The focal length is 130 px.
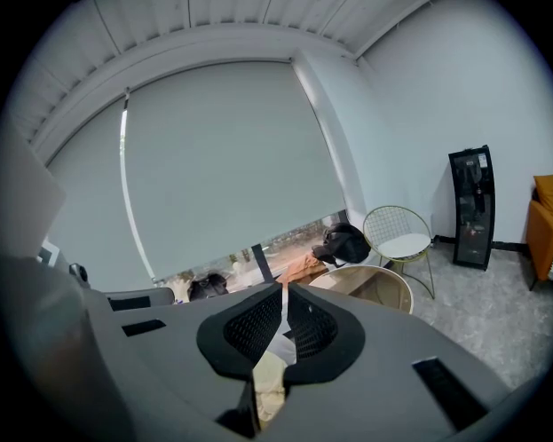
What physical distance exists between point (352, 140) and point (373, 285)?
1.12 metres

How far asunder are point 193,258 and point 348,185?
4.432 feet

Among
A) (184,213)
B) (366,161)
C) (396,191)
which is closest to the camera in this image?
(184,213)

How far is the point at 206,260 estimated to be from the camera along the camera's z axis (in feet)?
2.82

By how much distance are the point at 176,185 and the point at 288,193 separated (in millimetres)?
809

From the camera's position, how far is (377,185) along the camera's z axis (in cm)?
98.8

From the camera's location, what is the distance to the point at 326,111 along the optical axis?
94.2cm

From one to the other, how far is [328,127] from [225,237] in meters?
1.25

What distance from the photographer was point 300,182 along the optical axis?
3.340ft

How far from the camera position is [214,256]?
2.865ft

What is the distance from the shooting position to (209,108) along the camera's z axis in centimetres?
81.3

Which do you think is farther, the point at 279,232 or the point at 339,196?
the point at 339,196

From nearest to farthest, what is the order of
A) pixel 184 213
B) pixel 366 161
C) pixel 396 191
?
pixel 184 213, pixel 366 161, pixel 396 191

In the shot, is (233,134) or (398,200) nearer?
(233,134)

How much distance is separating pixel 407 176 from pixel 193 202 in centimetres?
220.7

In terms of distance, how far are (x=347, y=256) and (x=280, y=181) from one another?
0.76 metres

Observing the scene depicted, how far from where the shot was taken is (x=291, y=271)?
3.269 ft

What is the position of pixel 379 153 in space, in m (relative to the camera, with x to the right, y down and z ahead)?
(0.980, -0.652, 0.999)

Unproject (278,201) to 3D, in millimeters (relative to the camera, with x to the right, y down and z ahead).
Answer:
(13, -141, 978)

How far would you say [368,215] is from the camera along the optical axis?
3.120 ft

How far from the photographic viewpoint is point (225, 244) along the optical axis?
891 millimetres

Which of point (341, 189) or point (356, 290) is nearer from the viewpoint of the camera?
point (356, 290)

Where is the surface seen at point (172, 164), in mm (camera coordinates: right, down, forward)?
(-731, -391, 777)
